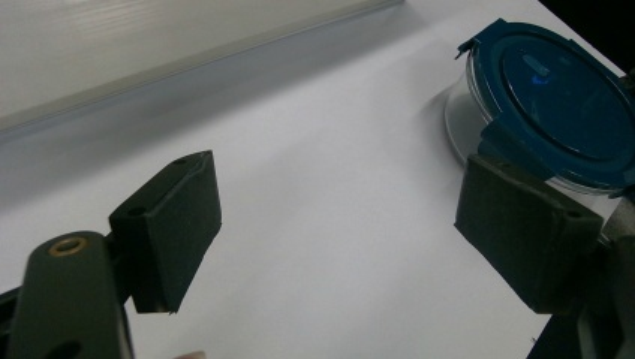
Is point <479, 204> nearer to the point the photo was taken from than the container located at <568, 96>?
Yes
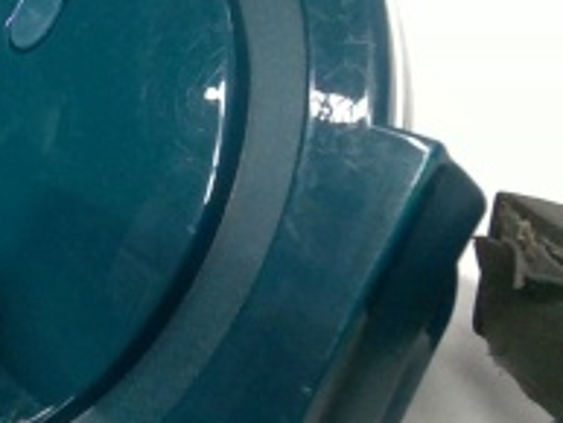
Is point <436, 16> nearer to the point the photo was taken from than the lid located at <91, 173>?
No
